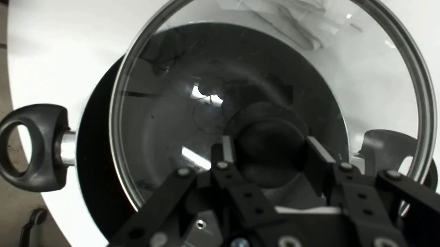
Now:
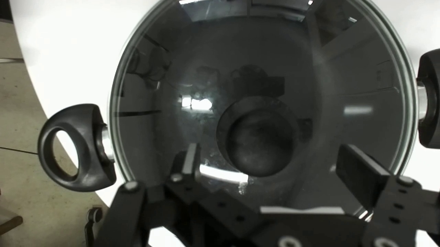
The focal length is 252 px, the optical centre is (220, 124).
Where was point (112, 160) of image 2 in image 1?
[66, 165]
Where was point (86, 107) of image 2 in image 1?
[54, 108]
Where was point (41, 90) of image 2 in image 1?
[16, 79]
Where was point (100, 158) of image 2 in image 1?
[54, 160]
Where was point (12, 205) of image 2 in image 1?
out of view
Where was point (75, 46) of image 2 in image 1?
[63, 47]
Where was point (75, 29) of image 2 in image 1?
[67, 32]
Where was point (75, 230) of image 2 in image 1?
[12, 228]
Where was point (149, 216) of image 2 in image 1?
on the gripper
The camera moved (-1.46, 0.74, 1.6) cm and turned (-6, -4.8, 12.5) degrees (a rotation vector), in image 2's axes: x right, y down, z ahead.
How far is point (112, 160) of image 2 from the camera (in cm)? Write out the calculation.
Match in image 1: (66, 165)
Lens distortion: small
Without the rotation = (66, 165) rotated by (6, 4.8, -12.5) degrees = (105, 165)
Shift in x = 105 - 112 = -7 px, too small to triangulate
Estimated depth ≈ 23.9 cm
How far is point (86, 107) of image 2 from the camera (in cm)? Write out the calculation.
Match in image 1: (54, 108)
Lens distortion: small
Without the rotation = (54, 108) rotated by (6, 4.8, -12.5) degrees = (80, 116)
Shift in y = 116 - 107 = 9 px, too small to triangulate
Estimated depth ≈ 22.8 cm
